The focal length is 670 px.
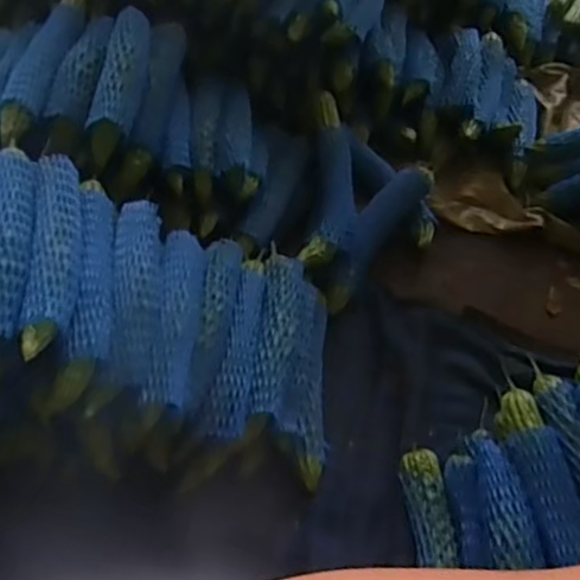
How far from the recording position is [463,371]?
915mm

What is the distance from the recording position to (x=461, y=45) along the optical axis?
1.240 metres

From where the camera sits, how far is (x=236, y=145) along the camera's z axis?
961 mm

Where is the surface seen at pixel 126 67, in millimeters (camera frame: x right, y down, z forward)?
(-220, -300, 892)

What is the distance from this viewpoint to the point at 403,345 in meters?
0.939

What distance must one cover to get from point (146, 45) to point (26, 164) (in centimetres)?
27.5

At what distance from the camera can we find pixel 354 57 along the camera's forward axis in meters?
1.119

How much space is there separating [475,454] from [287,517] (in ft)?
0.767

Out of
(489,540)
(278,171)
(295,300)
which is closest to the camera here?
(489,540)

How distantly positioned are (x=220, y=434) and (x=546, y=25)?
42.95 inches

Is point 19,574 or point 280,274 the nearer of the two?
point 19,574

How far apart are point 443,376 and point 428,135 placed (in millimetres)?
477

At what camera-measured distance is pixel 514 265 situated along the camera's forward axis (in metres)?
1.076

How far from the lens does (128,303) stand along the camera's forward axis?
0.724 metres

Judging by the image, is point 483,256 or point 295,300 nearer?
point 295,300

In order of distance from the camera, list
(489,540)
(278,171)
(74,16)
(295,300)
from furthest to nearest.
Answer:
(278,171), (74,16), (295,300), (489,540)

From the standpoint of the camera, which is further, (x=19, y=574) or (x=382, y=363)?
(x=382, y=363)

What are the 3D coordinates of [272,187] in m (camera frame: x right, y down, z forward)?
(-0.028, -0.160, 1.049)

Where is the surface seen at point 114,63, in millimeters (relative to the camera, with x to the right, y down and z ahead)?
(-236, -305, 892)

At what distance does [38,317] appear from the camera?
65.8 centimetres

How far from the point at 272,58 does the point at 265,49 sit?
2.0 cm

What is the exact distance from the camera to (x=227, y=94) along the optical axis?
103.7 cm

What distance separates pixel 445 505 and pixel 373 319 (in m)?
0.286
